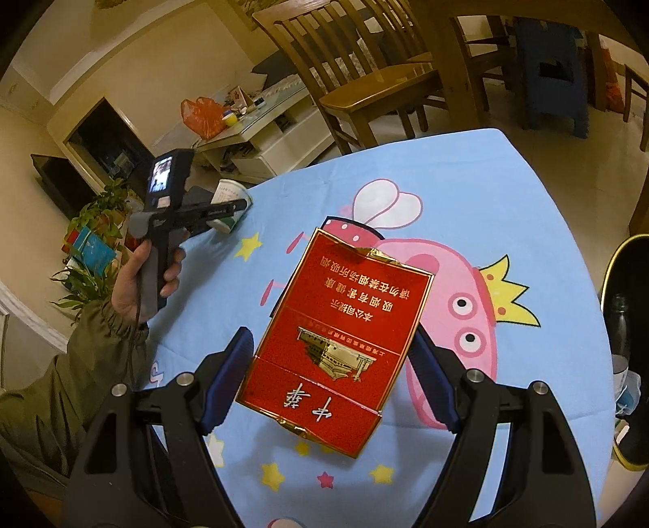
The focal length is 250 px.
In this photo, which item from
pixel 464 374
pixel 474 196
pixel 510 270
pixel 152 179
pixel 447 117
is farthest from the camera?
pixel 447 117

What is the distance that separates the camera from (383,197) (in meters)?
0.265

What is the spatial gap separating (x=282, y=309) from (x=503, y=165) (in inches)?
10.98

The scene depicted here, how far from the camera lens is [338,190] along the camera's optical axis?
1.032 ft

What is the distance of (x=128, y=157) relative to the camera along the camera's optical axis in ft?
8.373

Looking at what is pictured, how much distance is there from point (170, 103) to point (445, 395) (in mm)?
3792

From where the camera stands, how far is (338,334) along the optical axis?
10.4 cm

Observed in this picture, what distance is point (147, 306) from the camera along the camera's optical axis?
10.43 inches

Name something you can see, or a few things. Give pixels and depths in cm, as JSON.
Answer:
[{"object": "flattened red cigarette carton", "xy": [341, 337], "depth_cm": 10.3}, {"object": "light blue cartoon-pig cloth", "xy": [467, 195], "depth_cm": 22.0}]

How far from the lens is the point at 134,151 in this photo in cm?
251.6

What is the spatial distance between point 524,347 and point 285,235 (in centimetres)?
28.5

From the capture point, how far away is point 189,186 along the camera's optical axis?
295.0 cm

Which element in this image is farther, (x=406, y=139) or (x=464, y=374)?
(x=406, y=139)

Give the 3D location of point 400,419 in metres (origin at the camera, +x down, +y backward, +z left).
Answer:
(0.103, -0.133, -0.047)

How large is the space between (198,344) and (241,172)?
1669 millimetres

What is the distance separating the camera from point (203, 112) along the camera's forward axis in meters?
1.561

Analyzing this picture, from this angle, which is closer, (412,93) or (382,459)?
(382,459)

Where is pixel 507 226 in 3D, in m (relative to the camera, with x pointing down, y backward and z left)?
(-0.031, -0.180, -0.161)
